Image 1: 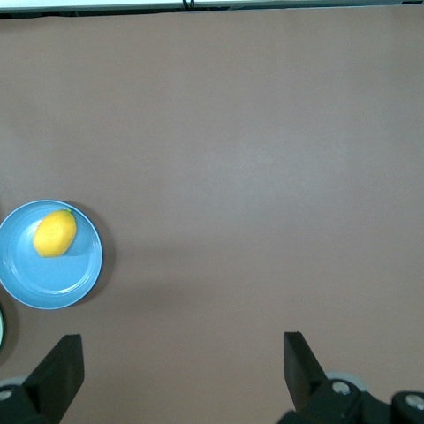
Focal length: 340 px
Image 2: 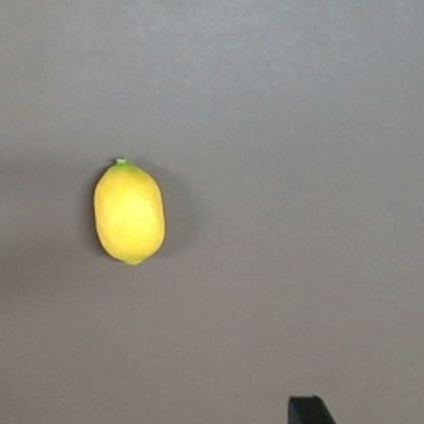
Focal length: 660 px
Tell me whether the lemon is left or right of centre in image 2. left
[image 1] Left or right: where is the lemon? left
